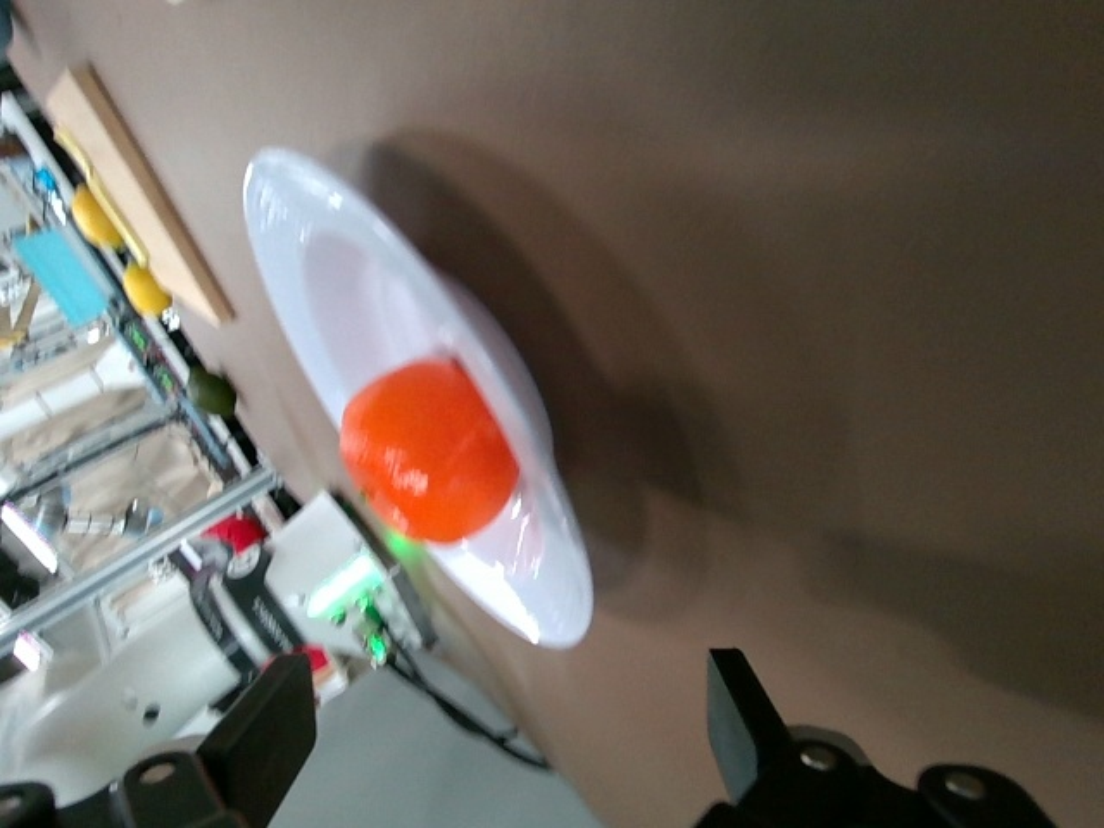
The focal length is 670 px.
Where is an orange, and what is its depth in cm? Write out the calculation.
Pixel: (426, 452)
Endpoints: (382, 379), (474, 533)
Size in pixels = sqrt((474 - 382)^2 + (533 - 379)^2) = 179 px
Physical size: about 7.0 cm
Distance = focal length * physical size / size in pixels = 670 * 7.0 / 179 = 26.2 cm
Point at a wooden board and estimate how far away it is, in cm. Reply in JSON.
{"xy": [78, 104], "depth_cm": 60.3}
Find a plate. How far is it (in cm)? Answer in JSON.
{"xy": [363, 306], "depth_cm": 29.6}
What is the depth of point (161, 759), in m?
0.10
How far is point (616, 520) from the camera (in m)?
0.25
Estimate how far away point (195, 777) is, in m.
0.10
